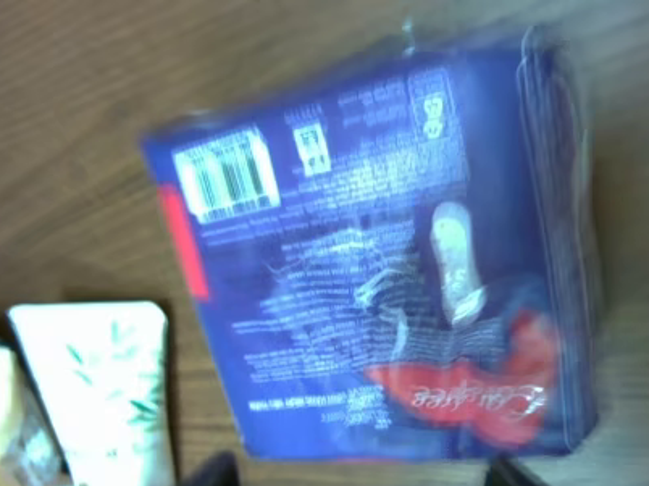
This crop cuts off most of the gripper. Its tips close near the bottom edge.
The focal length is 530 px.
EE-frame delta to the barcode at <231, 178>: left: 3.6 cm, up: 3.8 cm and forward: 7.3 cm
